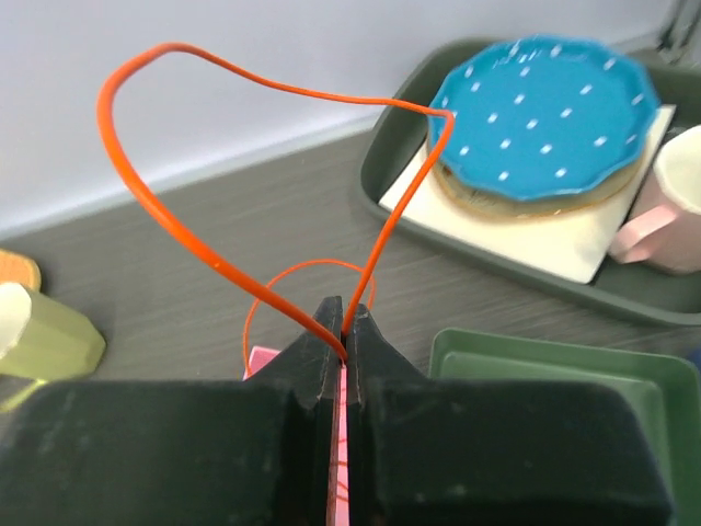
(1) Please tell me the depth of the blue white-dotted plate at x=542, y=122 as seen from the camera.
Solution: 406 millimeters
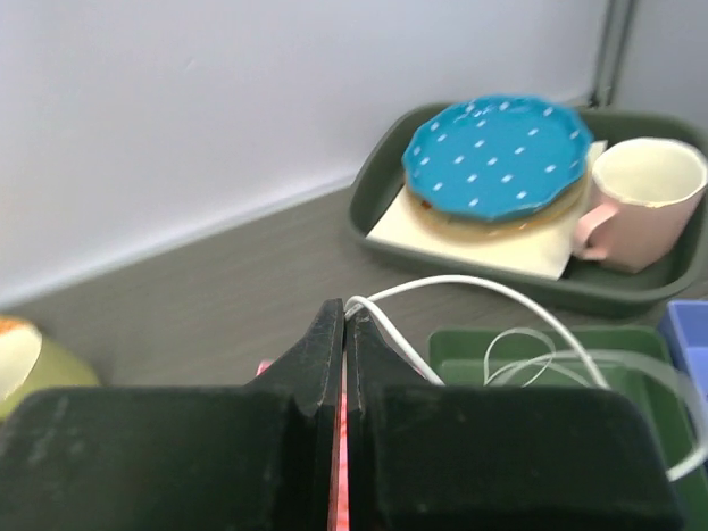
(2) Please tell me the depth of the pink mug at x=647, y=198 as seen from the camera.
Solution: 371 millimeters
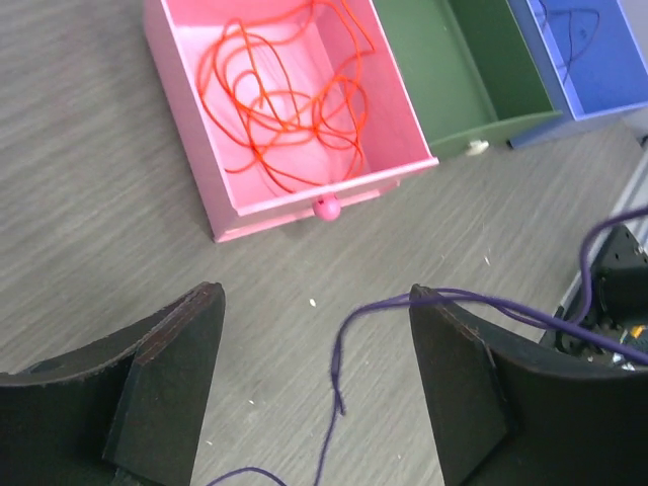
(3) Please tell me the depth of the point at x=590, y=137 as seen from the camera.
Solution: 501 millimeters
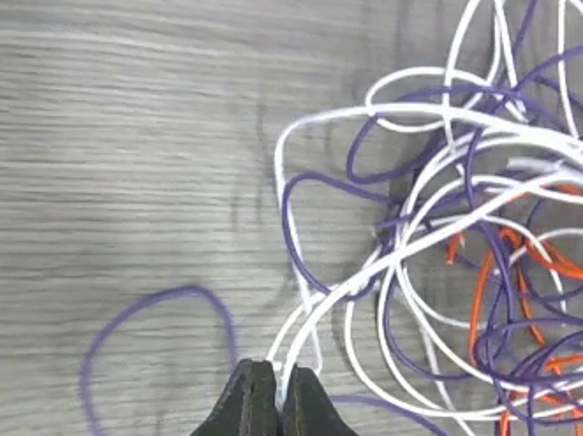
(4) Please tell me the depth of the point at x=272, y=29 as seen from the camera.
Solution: 203 millimeters
